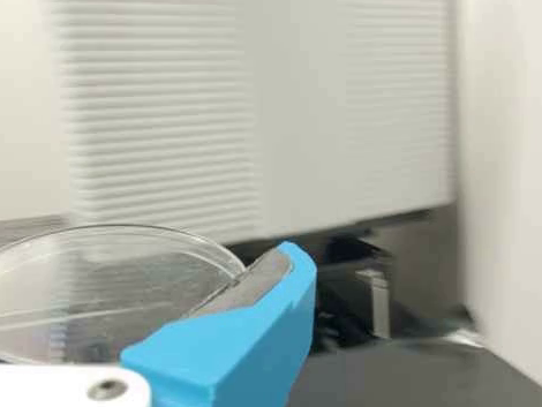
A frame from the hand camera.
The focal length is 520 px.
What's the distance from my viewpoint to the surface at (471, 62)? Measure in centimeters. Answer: Approx. 42.5 cm.
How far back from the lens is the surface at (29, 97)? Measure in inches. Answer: Approx. 31.6 in.
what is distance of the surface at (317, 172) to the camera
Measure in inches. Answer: Approx. 15.7 in.
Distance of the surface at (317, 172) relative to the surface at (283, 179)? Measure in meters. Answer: Approx. 0.028 m.
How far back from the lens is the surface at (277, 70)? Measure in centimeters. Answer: Approx. 37.7 cm.
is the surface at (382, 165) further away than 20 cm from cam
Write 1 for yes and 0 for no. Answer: 1
